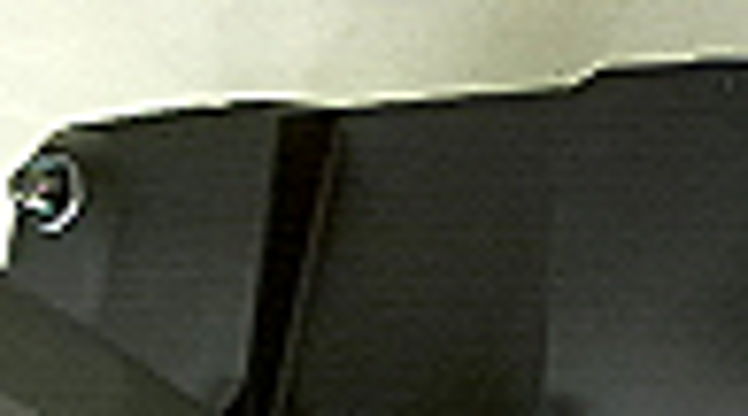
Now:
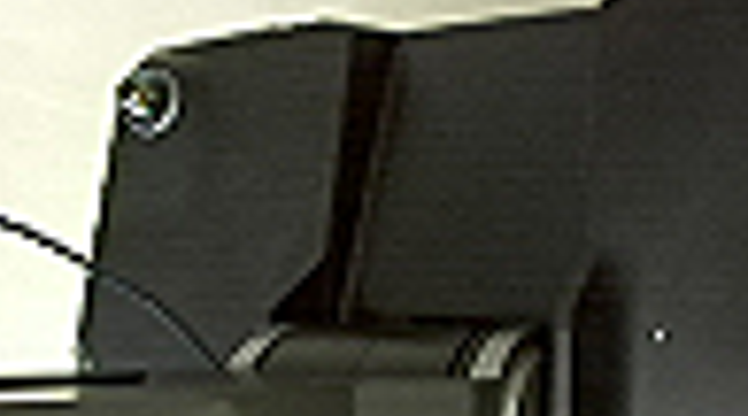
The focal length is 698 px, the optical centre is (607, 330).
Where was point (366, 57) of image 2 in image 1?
[296, 142]
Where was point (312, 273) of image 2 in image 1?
[232, 402]
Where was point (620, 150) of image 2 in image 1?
[587, 280]
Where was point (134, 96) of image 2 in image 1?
[29, 187]
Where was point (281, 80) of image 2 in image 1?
[199, 167]
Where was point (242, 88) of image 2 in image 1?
[156, 173]
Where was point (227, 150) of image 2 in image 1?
[138, 246]
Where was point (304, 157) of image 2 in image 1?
[223, 262]
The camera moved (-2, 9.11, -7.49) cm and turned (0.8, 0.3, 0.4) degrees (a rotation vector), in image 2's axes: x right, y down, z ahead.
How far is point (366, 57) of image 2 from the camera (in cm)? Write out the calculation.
In image 1: (296, 142)
Lens distortion: small
Without the rotation = (296, 142) rotated by (-0.8, -0.3, -0.4) degrees = (291, 154)
Shift in y = 154 − 57 = 97 px
Pixels from centre = 154 − 330 = -176 px
Depth = (focal length × move down − pixels from centre × move ahead) ÷ shift = (698 × 9.11 − (-176) × (-7.49)) ÷ 97 = (6358.78 − 1318.24) ÷ 97 = 5040.54 ÷ 97 = 52.0 cm
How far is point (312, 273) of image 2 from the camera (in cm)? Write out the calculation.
In image 1: (232, 402)
Lens distortion: small
Without the rotation = (232, 402) rotated by (-0.8, -0.3, -0.4) degrees = (227, 415)
Shift in y = 415 − 273 = 142 px
Pixels from centre = 415 − 330 = 85 px
Depth = (focal length × move down − pixels from centre × move ahead) ÷ shift = (698 × 9.11 − 85 × (-7.49)) ÷ 142 = (6358.78 − (-636.65)) ÷ 142 = 6995.43 ÷ 142 = 49.3 cm
